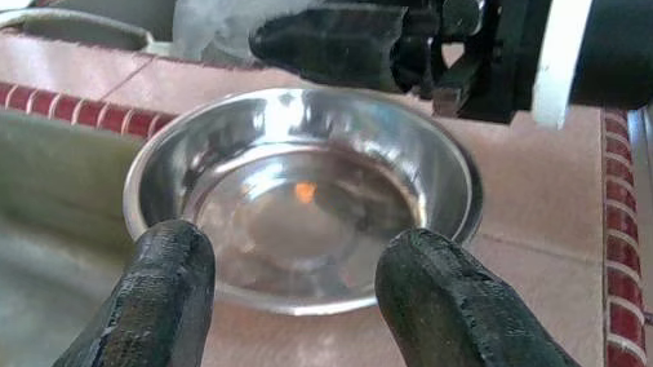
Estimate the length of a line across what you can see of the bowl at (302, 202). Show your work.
True size ≈ 15.3 cm
Endpoints: (124, 202), (482, 202)
Size in the image = 482 - 124 = 358 px
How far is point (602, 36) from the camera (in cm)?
15.2
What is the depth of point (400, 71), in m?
0.180
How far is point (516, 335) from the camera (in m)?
0.065
